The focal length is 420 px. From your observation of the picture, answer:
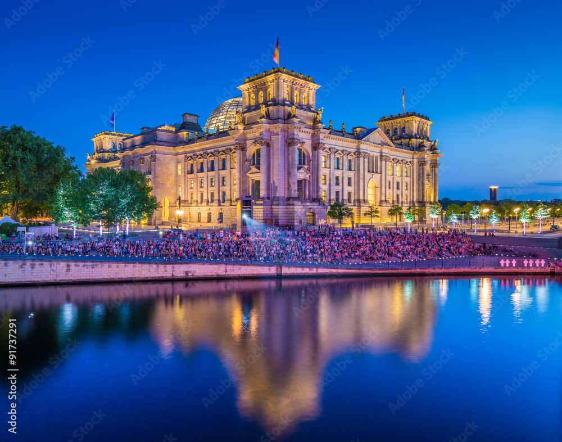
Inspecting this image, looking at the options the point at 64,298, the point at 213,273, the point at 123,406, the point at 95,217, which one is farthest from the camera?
the point at 95,217

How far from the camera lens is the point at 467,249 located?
4894cm

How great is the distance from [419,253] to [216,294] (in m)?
23.6

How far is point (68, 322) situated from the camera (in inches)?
953

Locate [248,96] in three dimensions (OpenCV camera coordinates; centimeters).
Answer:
(-527, -1995, 6769)

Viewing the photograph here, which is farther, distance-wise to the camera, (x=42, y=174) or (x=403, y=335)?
(x=42, y=174)

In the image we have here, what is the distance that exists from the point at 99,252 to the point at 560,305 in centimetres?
3655

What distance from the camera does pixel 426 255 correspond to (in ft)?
147

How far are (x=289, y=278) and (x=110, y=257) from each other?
1545 cm

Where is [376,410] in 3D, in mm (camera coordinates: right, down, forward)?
(3306, 6524, 14570)

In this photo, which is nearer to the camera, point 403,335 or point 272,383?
point 272,383

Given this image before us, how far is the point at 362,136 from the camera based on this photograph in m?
79.9

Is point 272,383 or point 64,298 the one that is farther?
point 64,298

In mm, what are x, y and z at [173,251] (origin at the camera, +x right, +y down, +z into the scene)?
(-9601, 2696, 37875)

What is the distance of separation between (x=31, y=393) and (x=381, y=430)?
490 inches

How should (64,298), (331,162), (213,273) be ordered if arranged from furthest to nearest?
1. (331,162)
2. (213,273)
3. (64,298)

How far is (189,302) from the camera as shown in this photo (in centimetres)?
2955

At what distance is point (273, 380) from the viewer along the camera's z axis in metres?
16.7

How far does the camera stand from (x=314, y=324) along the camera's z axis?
81.1 feet

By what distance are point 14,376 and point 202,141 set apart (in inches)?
2563

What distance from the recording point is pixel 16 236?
42375 millimetres

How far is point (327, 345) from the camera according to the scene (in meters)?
21.1

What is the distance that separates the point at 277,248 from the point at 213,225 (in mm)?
35241
